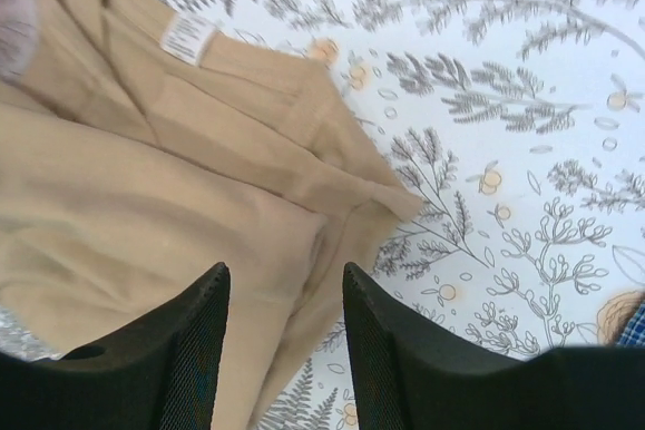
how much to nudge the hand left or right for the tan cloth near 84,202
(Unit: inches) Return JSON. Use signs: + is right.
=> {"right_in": -4.5}
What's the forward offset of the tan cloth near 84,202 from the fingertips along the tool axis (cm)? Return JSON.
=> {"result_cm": 8.1}
